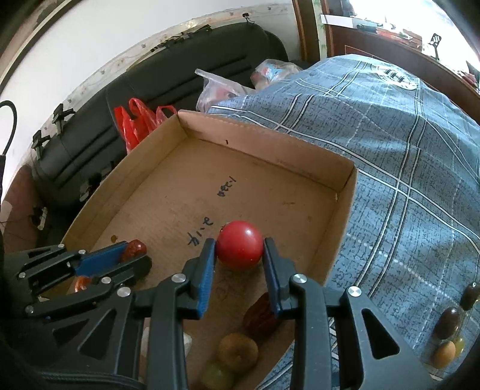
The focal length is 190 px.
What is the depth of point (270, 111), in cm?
22.6
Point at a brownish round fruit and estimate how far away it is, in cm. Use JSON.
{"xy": [238, 348], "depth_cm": 8.1}
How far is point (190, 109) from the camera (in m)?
0.84
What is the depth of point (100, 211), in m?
0.16
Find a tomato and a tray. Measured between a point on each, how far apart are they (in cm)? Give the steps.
Tomato: at (240, 249), depth ≈ 10.6 cm
Tray: at (342, 225), depth ≈ 10.1 cm
Offset in the image plane ≈ 6.5 cm
Depth offset = 10.6 − 10.1 = 0.5 cm
Straight-line distance = √(offset in the image plane² + depth offset²) = √(6.5² + 0.5²) = 6.5 cm
